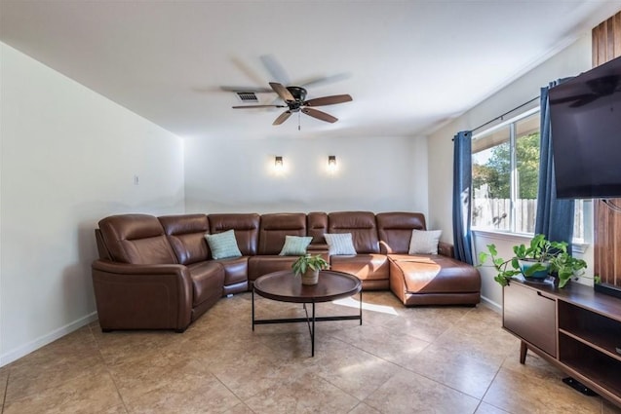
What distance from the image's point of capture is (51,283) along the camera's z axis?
247cm

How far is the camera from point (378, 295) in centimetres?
363

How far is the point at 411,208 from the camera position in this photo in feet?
16.6

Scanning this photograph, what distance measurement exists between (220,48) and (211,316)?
2.64 m

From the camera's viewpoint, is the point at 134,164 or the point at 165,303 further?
the point at 134,164

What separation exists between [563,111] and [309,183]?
374 centimetres

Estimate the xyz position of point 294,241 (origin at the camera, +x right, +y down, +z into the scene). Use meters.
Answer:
(-0.24, 0.53, 4.20)

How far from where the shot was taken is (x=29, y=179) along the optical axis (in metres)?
2.31

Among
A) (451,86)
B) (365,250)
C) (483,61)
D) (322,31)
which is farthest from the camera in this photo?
(365,250)

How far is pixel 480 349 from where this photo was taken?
222 cm

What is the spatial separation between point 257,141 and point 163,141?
159cm

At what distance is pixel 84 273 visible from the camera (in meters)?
2.82

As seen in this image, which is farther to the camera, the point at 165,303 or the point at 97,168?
the point at 97,168

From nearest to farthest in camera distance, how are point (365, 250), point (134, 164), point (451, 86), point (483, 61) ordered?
point (483, 61) → point (451, 86) → point (134, 164) → point (365, 250)

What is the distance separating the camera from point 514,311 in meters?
2.04

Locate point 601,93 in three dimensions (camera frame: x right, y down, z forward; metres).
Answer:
(1.69, -0.67, 1.57)

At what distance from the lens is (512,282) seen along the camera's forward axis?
2.04m

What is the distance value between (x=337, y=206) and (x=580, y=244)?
11.4 ft

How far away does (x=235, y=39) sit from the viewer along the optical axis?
2.02 metres

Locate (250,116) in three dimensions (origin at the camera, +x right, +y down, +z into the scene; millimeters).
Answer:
(-843, -1268, 3783)

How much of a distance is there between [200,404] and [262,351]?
0.66 m

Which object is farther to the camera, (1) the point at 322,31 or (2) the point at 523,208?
(2) the point at 523,208

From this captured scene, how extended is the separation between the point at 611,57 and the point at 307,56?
2.10 m
